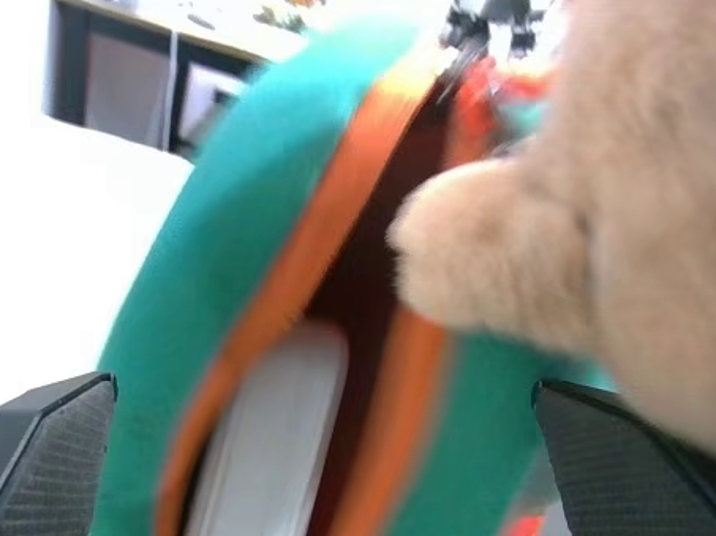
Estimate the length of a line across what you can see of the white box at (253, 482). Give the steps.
True size ≈ 2.4 cm
Opposite edges: (199, 469), (314, 498)
Size in pixels = sqrt((314 - 199)^2 + (498 - 469)^2) = 119 px
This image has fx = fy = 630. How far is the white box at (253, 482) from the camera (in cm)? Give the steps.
Depth = focal length * true size / size in pixels = 630 * 2.4 / 119 = 12.7 cm
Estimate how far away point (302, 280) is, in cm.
11.0
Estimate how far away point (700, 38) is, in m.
0.063
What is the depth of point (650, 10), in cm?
6.8
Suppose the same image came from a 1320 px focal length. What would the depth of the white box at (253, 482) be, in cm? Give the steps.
Depth = focal length * true size / size in pixels = 1320 * 2.4 / 119 = 26.6 cm
